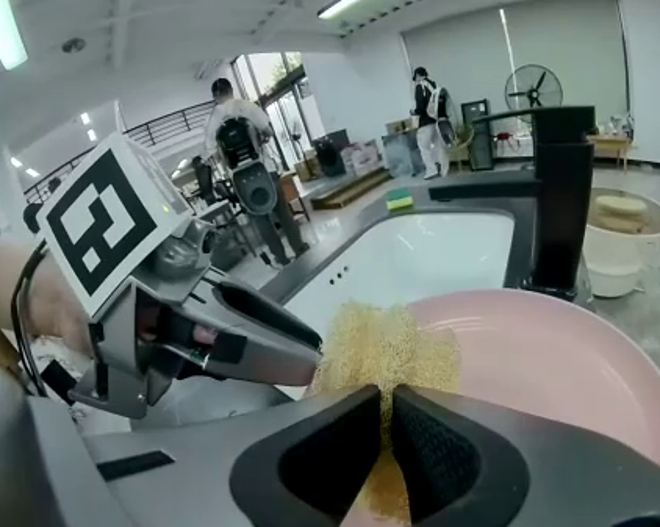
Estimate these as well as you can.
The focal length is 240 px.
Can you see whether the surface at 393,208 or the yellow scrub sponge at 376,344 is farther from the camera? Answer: surface at 393,208
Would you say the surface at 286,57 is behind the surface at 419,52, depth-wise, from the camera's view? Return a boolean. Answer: true
